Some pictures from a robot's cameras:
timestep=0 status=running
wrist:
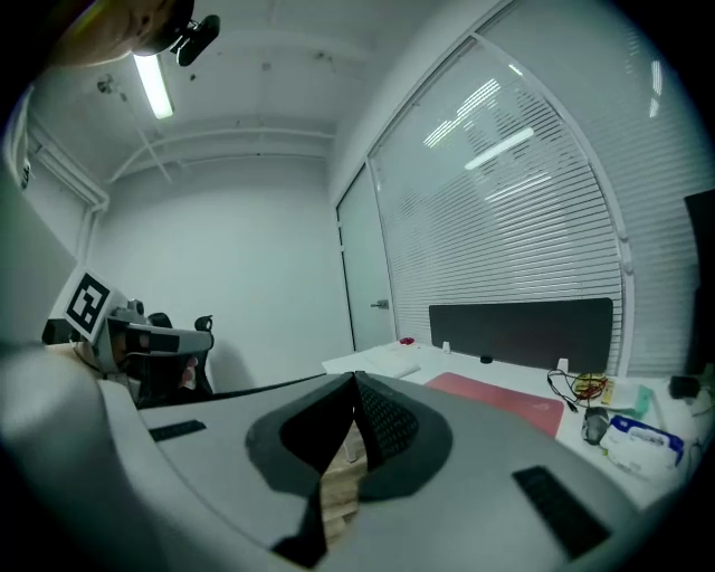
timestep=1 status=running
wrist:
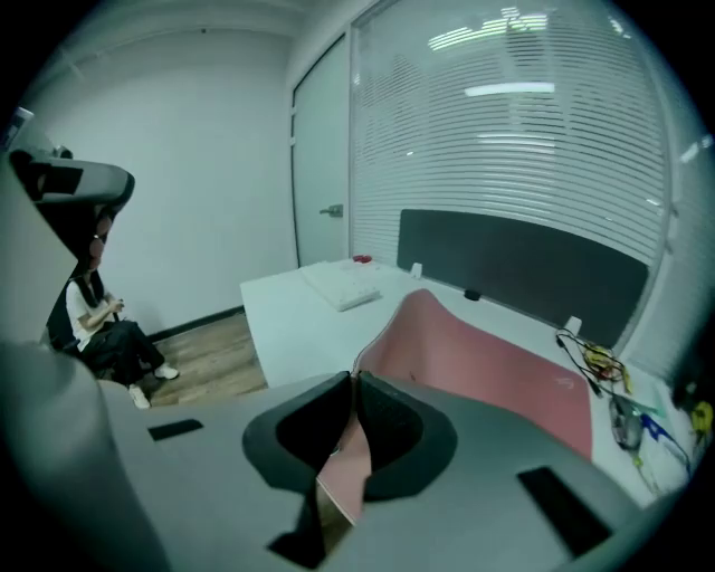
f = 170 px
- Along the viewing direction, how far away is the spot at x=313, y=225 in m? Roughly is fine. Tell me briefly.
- 1.3 metres.
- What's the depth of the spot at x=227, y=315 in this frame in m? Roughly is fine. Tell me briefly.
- It's roughly 1.5 metres from the lens.
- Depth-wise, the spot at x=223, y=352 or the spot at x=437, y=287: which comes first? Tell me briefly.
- Closer: the spot at x=437, y=287
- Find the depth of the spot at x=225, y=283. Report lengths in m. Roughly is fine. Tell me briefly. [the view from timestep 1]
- It's 1.4 metres away.
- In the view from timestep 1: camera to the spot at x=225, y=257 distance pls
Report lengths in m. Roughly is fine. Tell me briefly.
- I'd say 1.3 metres.
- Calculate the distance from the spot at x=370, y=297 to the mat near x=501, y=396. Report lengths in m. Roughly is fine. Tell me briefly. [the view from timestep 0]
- The distance is about 1.3 metres.
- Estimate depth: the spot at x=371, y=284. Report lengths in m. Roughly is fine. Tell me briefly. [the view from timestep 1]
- It's about 0.6 metres away.
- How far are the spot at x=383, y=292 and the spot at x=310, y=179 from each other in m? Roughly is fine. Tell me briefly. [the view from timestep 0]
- Close to 2.0 metres.
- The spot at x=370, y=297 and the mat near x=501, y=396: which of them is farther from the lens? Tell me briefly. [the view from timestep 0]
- The spot at x=370, y=297, by depth.
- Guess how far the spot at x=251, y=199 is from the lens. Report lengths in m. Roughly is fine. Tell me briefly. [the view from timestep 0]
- I'd say 1.8 metres.
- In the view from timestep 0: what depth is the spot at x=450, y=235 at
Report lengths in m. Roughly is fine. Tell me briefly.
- It's about 0.8 metres away.
